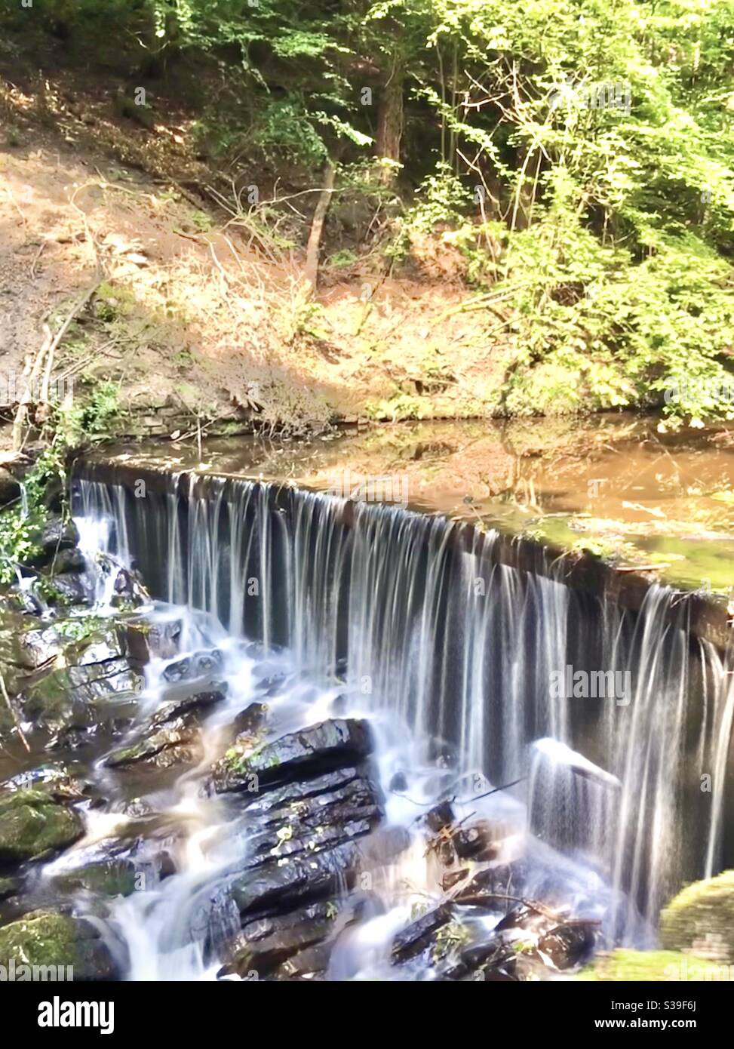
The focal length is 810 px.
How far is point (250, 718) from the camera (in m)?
6.871
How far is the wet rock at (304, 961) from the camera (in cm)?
491.8
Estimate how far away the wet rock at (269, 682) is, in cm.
752.3
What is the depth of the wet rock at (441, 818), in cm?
591.4
